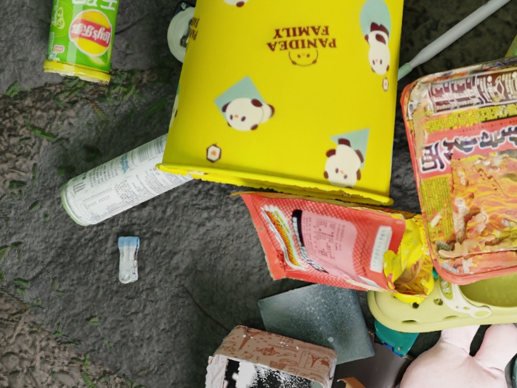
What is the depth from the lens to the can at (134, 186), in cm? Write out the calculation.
Edges: (61, 203), (163, 154)
True span across the line of sight ≈ 12.9 cm
Span in pixels = sqrt((163 - 61)^2 + (203 - 154)^2) = 113 px
Focal length ≈ 660 px
Depth = focal length * true span / span in pixels = 660 * 12.9 / 113 = 75.3 cm
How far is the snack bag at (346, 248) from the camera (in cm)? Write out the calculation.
Edges: (235, 194), (431, 288)
True span across the line of sight ≈ 22.2 cm
Span in pixels = sqrt((431 - 235)^2 + (288 - 194)^2) = 217 px
Depth = focal length * true span / span in pixels = 660 * 22.2 / 217 = 67.5 cm
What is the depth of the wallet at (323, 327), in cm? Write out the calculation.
Edges: (263, 324), (366, 325)
True span across the line of sight ≈ 11.7 cm
Span in pixels = sqrt((366 - 263)^2 + (325 - 324)^2) = 103 px
Depth = focal length * true span / span in pixels = 660 * 11.7 / 103 = 75.0 cm
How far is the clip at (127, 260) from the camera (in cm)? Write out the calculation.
Edges: (128, 236), (128, 283)
True span across the line of sight ≈ 5.6 cm
Span in pixels = 283 - 236 = 47 px
Depth = focal length * true span / span in pixels = 660 * 5.6 / 47 = 78.6 cm
